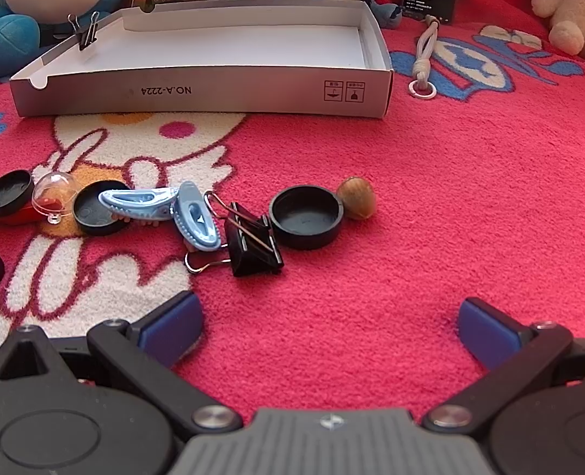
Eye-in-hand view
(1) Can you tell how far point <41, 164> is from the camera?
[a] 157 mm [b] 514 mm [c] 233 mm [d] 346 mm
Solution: c
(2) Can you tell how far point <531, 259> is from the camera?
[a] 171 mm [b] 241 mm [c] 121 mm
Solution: a
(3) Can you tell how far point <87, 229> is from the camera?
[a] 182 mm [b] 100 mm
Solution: a
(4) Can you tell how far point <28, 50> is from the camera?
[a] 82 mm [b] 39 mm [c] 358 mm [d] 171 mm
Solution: c
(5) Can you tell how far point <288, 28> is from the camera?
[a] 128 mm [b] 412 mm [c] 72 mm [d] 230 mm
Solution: b
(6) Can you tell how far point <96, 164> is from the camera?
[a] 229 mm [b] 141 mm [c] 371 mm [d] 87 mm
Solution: a
